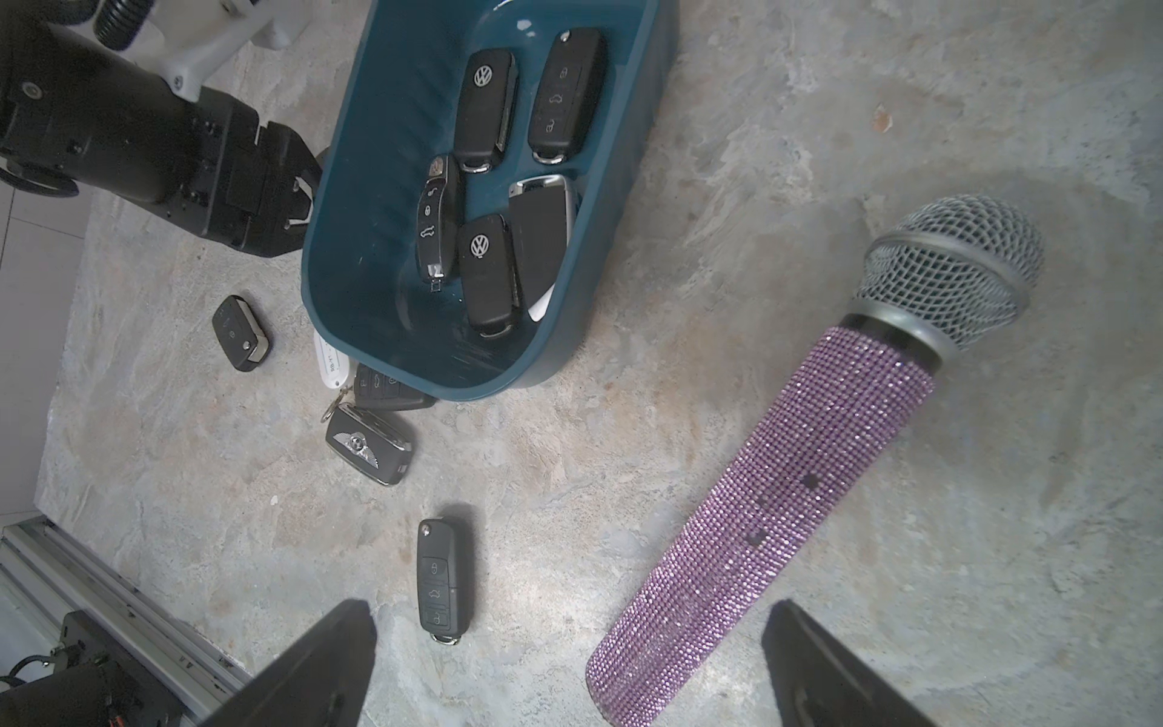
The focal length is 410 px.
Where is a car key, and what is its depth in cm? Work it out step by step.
Pixel: (571, 77)
Edges: (538, 87), (597, 103)
Apparent size = sqrt((597 - 538)**2 + (103 - 87)**2) = 61 px
Real size ~ 3.6 cm
Distance = focal length * real size / apparent size = 410 * 3.6 / 61 = 24.2 cm
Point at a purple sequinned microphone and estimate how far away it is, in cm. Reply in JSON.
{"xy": [951, 271], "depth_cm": 13.7}
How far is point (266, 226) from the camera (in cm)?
25.5
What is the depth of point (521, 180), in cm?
24.2
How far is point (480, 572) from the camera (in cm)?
25.3
